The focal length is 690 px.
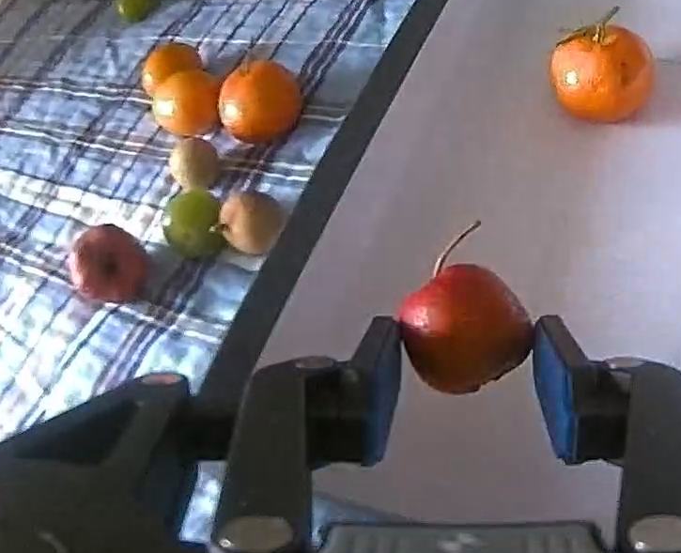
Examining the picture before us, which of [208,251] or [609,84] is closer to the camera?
[609,84]

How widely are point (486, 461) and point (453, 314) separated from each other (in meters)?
0.07

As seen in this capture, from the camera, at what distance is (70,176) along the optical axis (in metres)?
0.35

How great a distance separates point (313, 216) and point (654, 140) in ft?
0.41

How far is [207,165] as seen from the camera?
0.982 feet

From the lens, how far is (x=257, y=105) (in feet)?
0.97

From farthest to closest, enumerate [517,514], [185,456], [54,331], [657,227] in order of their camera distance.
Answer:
[54,331] > [657,227] > [517,514] > [185,456]

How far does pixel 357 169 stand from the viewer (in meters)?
0.24

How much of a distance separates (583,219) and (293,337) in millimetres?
104

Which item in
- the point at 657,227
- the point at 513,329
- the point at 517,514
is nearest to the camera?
the point at 513,329

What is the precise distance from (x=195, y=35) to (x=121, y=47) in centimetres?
6.3

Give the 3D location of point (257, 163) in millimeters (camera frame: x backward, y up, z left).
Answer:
(-306, 49, 37)

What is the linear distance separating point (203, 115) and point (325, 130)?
0.205ft

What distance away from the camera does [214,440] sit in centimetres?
9.3

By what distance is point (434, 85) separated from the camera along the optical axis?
270 millimetres

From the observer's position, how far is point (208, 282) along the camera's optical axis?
0.894ft

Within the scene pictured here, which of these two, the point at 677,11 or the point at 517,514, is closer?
the point at 517,514

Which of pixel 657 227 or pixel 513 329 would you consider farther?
pixel 657 227

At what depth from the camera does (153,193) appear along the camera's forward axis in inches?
12.56

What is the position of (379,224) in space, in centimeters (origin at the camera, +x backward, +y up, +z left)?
(-24.3, 1.8, -1.4)

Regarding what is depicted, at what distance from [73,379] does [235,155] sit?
125 mm

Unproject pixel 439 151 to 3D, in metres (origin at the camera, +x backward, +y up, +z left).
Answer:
(-0.263, 0.048, -0.038)

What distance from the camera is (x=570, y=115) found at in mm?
252
